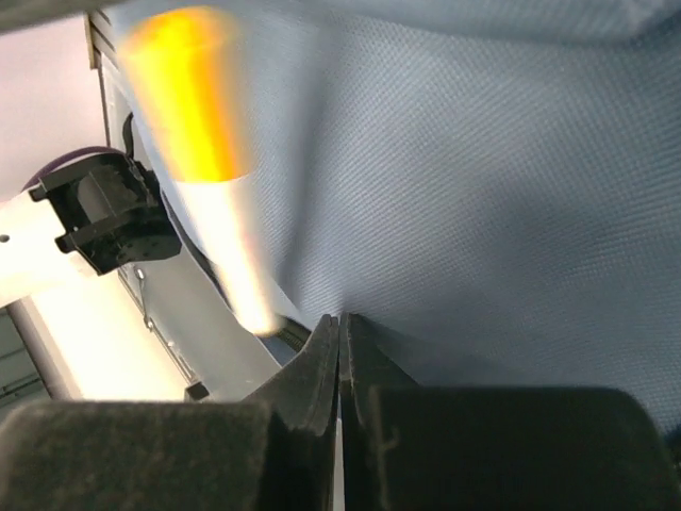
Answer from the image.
The surface at (398, 153) is it farther from camera than the surface at (614, 252)? Write 1 for yes and 0 for no.
1
Is the surface at (669, 290) in excess of 200 millimeters from the lens? Write 1 for yes and 0 for no.
0
Which is the closer of the two, the surface at (535, 280) or the surface at (117, 194)?
surface at (535, 280)
